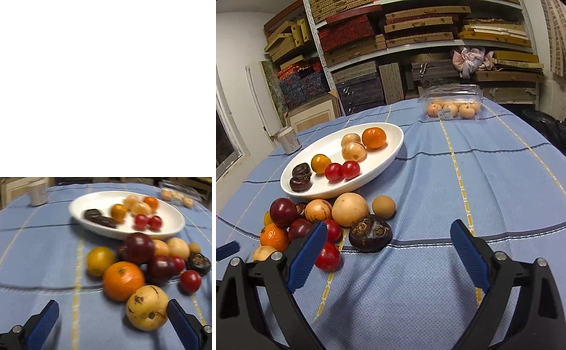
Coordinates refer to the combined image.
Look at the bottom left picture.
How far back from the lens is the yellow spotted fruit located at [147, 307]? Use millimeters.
Around 110 millimeters.

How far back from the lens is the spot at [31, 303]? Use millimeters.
Around 145 millimeters.

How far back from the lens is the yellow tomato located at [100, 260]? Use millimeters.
Around 158 millimeters.

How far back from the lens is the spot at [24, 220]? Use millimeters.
Around 299 millimeters.

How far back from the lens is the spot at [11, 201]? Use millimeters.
Around 418 millimeters.

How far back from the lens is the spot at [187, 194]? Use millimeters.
Around 419 millimeters.

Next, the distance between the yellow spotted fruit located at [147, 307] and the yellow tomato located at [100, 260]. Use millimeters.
77 millimeters

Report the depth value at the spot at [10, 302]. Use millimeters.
It's about 142 millimeters away.

